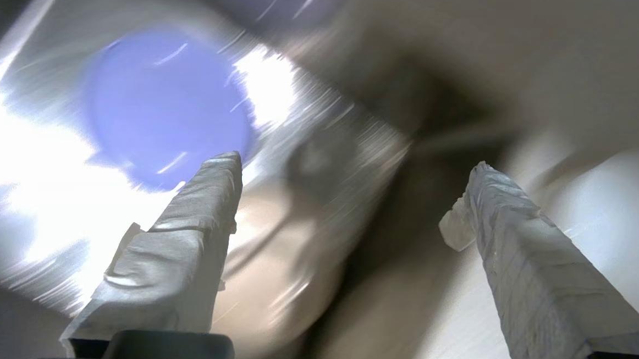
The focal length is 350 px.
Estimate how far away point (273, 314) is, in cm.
44.7
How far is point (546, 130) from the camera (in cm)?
31.9
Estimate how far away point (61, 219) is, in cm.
40.4
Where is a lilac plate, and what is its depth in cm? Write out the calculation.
Pixel: (166, 108)
Edges: (93, 139), (234, 71)
Size in the image = sqrt((234 - 93)^2 + (139 - 71)^2) = 157 px
Actual size: about 17.9 cm
Distance from the camera = focal length * actual size / size in the image = 350 * 17.9 / 157 = 39.9 cm
